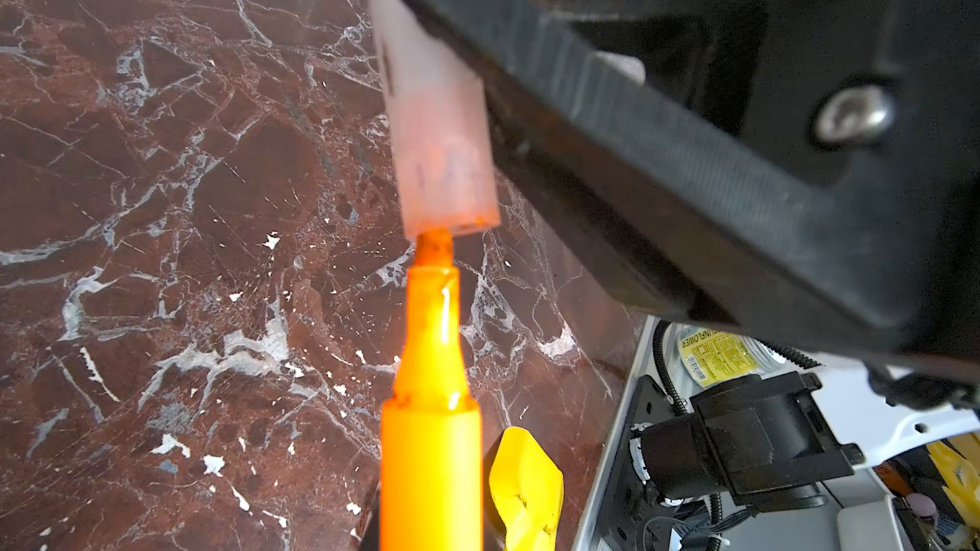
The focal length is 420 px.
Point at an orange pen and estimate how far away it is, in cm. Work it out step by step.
Position in the image: (453, 525)
Edges: (382, 446), (481, 446)
Size in pixels = 481 - 382 = 99 px
Real size ≈ 1.5 cm
Depth = focal length · real size / size in pixels = 420 · 1.5 / 99 = 6.4 cm
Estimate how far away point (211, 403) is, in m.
0.231
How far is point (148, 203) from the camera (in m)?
0.263
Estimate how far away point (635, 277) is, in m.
0.084
